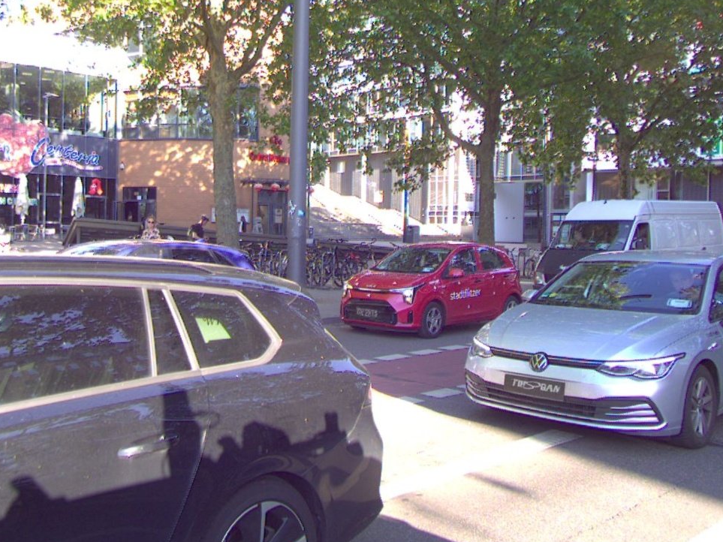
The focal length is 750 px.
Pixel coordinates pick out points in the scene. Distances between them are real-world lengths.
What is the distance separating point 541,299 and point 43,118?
38.8 meters

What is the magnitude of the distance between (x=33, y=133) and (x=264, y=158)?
13768 millimetres

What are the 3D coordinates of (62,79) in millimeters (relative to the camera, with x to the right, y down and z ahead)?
(-17492, -10867, 41188)

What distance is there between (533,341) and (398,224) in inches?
2476

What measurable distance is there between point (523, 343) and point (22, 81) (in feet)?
154

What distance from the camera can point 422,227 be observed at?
2787 inches

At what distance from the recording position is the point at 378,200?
80393 mm

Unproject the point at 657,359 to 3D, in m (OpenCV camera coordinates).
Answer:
(2.13, 0.62, 6.02)

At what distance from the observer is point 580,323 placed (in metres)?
6.34

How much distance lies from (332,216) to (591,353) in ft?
203

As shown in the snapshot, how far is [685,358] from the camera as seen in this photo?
5.89 metres

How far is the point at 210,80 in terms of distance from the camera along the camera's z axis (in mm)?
18190

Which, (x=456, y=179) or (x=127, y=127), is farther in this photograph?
(x=456, y=179)

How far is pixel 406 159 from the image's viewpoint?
110ft

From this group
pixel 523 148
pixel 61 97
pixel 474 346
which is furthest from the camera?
pixel 61 97

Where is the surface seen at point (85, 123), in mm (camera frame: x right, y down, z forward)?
(-16587, -8571, 42633)

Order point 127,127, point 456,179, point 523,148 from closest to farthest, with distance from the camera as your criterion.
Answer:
point 523,148
point 127,127
point 456,179

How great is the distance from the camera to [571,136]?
122ft

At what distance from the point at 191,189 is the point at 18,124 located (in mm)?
10644

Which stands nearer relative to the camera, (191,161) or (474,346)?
(474,346)

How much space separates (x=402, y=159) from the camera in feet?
108

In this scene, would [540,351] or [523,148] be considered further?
[523,148]

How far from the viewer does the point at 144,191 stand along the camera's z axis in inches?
1858
